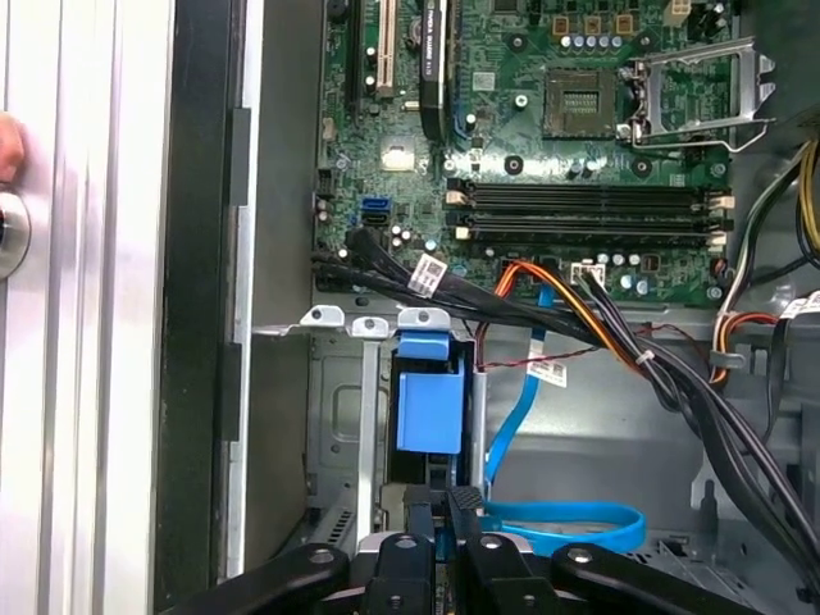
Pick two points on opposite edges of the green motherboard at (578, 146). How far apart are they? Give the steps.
Actual size ≈ 24.0 cm
Edges: (322, 131), (728, 156)
Size in the image = √((728 − 322)² + (156 − 131)²) = 407 px
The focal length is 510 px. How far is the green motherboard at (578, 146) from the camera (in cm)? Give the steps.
Depth = focal length × actual size ÷ size in the image = 510 × 24.0 ÷ 407 = 30.1 cm
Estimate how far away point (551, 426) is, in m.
0.320
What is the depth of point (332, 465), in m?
0.329
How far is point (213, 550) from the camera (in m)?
0.160
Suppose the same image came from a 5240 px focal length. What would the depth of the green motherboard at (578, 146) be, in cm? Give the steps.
Depth = focal length × actual size ÷ size in the image = 5240 × 24.0 ÷ 407 = 309.0 cm
